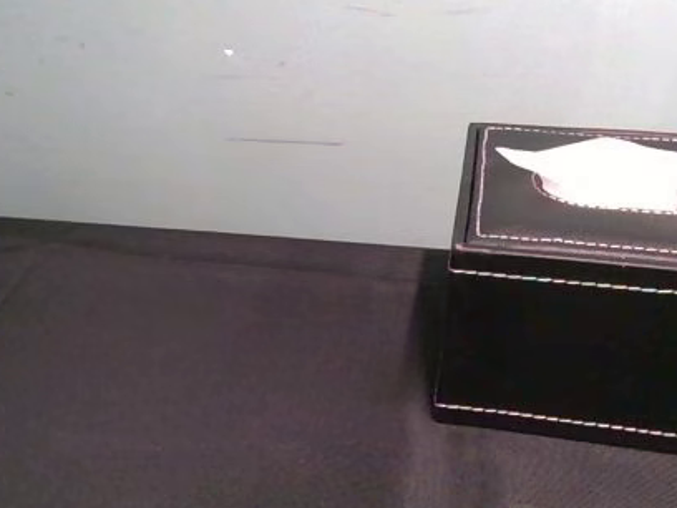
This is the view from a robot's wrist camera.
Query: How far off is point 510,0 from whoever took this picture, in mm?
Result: 577
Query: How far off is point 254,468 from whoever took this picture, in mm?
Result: 277
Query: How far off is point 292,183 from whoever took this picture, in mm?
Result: 712
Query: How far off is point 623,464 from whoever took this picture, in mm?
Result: 276
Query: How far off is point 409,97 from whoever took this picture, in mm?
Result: 638
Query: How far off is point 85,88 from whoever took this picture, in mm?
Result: 702
